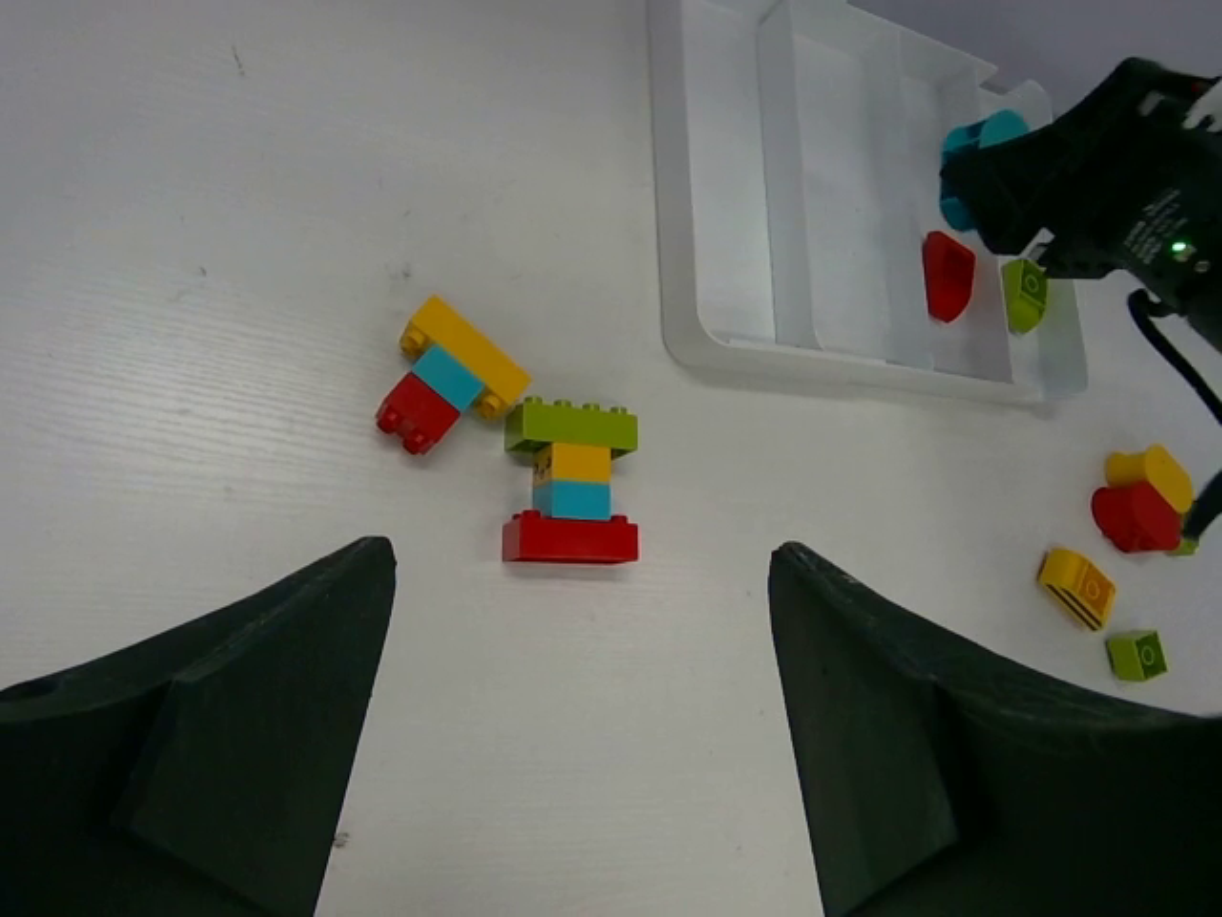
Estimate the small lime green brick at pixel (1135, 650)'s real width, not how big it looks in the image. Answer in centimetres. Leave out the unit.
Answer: 4
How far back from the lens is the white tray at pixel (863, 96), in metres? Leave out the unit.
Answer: 0.55
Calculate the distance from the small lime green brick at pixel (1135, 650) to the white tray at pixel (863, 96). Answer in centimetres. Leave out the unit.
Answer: 45
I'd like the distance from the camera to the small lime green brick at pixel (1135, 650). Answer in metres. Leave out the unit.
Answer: 0.54
